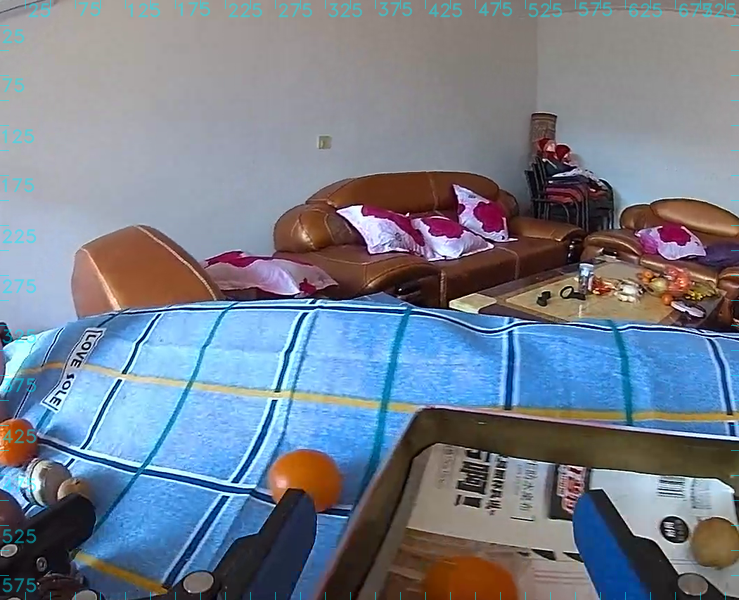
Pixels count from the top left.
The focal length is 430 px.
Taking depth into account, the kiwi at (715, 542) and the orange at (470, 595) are 5.0 in apart.
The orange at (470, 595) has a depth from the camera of 4.9 in.
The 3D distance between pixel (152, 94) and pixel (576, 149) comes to 146.2 in.
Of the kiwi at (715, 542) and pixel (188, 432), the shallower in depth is the kiwi at (715, 542).
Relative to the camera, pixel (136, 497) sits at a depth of 8.9 in.
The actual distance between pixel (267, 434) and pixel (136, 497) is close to 4.0 in.
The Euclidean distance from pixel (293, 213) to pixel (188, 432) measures 93.2 in.
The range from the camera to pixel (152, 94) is 76.1 in.
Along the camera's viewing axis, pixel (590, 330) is 10.9 in out.
